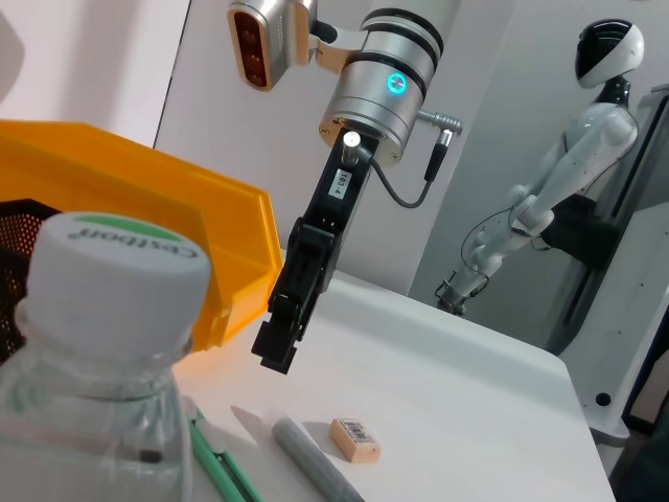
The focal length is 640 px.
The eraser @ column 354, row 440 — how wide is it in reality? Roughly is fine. about 0.02 m
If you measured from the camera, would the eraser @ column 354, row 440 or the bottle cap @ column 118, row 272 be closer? the bottle cap
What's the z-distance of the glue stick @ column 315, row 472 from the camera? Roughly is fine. about 0.38 m
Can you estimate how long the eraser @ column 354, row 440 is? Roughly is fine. about 0.04 m
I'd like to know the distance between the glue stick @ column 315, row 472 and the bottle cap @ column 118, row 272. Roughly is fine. about 0.30 m
